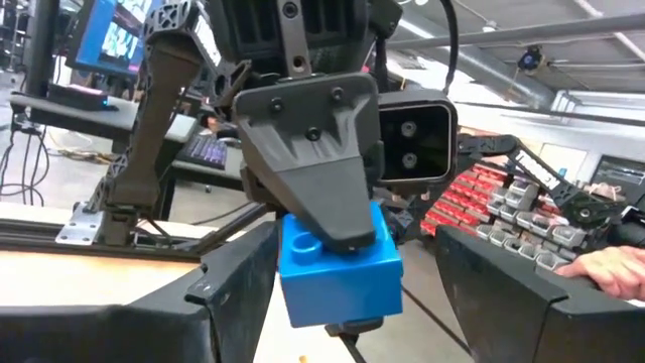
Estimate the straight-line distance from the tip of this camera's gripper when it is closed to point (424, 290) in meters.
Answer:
2.889

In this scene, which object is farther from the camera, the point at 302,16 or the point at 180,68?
the point at 180,68

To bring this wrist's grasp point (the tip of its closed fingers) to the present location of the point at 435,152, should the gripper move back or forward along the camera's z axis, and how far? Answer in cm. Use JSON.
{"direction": "forward", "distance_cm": 7.5}

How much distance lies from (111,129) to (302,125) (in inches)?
42.18

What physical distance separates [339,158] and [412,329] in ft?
7.514

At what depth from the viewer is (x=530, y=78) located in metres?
4.946

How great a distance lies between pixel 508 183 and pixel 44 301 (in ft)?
11.494

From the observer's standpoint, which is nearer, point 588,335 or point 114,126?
point 588,335

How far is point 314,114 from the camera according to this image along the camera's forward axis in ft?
0.445

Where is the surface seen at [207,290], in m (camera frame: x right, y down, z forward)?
(-0.022, 0.020, 0.062)

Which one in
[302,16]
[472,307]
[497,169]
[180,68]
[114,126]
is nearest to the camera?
[472,307]

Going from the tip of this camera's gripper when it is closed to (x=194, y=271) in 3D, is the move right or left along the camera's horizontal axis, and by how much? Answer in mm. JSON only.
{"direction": "left", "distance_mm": 38}

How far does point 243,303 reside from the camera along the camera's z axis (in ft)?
0.241

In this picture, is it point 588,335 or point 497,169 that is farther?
point 497,169

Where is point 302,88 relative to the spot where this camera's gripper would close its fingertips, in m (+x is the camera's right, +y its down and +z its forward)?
(-0.019, -0.058, 0.023)

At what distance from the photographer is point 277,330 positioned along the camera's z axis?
52.0cm

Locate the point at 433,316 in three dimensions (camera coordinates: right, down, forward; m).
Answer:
(0.778, 0.940, 2.329)

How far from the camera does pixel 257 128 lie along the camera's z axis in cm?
13.0

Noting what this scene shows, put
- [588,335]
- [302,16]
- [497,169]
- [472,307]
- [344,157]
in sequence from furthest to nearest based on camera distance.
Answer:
[497,169]
[302,16]
[344,157]
[472,307]
[588,335]

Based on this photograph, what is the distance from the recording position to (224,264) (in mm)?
73

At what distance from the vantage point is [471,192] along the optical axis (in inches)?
137.48

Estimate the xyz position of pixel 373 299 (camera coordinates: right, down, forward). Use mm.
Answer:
(13, 31, 88)

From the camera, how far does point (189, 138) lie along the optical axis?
1142 mm

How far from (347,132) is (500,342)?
82mm

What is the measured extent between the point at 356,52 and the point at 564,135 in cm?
585.2

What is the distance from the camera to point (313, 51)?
14.9 centimetres

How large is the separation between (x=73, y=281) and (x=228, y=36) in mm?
528
